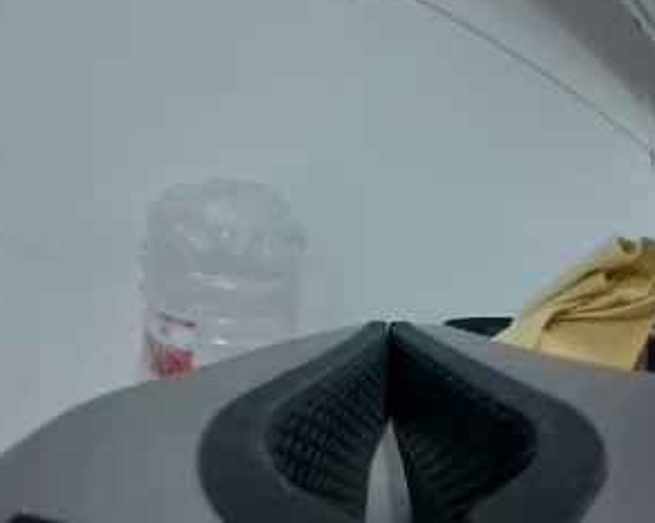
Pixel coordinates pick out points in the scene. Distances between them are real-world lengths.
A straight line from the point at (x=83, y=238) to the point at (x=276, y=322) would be 42.5 cm long.
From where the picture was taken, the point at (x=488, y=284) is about 101.3 cm away.
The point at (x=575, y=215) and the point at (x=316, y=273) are 116.7 cm apart.
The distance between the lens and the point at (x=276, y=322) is 50.9 cm.
